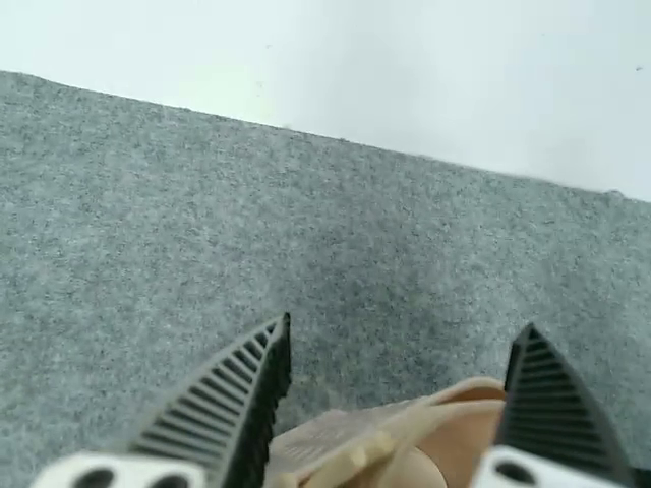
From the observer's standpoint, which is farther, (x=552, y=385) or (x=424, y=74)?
(x=424, y=74)

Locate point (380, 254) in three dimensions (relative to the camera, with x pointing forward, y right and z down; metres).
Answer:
(0.296, 0.041, 0.009)

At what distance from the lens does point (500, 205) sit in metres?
0.322

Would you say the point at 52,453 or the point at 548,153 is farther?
the point at 548,153

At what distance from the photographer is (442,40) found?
11.96 inches

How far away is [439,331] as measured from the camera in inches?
11.57

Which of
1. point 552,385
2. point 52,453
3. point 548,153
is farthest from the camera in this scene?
point 548,153

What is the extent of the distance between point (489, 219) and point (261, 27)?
0.194 metres

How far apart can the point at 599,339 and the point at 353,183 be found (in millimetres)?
203

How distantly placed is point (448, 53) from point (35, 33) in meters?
0.261

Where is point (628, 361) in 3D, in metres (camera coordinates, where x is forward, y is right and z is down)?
(0.324, 0.218, 0.084)

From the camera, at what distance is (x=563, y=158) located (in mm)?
346

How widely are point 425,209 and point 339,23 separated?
13.0cm

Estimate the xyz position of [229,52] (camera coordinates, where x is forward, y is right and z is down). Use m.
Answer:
(0.287, -0.055, -0.117)

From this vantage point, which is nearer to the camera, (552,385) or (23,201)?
(552,385)

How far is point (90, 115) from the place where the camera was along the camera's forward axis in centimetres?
28.3

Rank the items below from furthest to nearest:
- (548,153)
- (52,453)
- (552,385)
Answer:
(548,153) → (52,453) → (552,385)

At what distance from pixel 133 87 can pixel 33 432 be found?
0.210m

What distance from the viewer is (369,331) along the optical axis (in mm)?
283

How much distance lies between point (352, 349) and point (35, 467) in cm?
18.1

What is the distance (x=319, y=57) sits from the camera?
29.6 centimetres

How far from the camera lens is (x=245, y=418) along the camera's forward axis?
0.089 meters

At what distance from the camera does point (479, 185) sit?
1.054 ft
